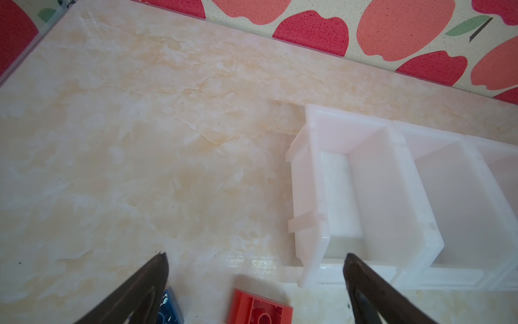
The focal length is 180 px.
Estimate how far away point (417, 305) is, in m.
0.225
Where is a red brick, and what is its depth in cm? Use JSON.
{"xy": [259, 308], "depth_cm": 17.8}
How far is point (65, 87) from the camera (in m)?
0.244
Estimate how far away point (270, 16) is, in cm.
39.1
